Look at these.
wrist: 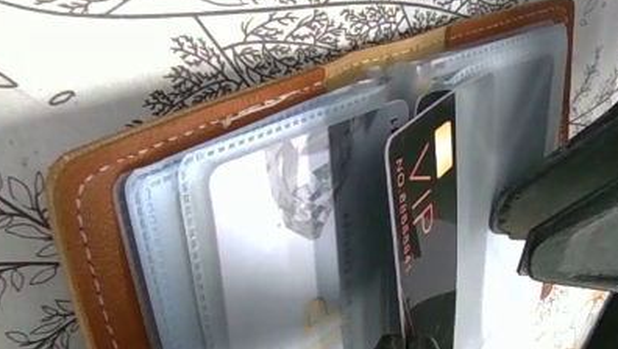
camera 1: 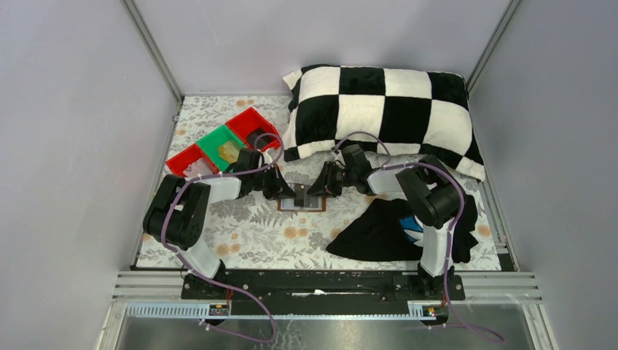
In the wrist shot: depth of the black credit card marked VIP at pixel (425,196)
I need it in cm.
Around 15.8 centimeters
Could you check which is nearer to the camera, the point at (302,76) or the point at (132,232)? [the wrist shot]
The point at (132,232)
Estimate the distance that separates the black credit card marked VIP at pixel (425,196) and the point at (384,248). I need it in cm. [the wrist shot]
Around 1.6 centimeters
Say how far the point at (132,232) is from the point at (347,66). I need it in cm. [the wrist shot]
Around 5.9 centimeters
